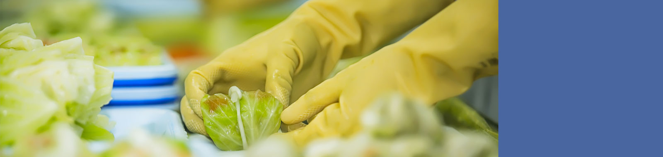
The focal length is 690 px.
Give the depth of the leafy green vegetable at 240,117 relative to the camera. I need it in inches. Answer in JSON. -> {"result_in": 31.3}
Distance between the leafy green vegetable at 240,117 and the stack of plates at 145,86 please
I need it in inches. Answer in JSON. -> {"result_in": 5.1}
How far away does the stack of plates at 145,86 sit from the point where this was shot? I need it in inches. Answer in JSON. -> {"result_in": 32.7}
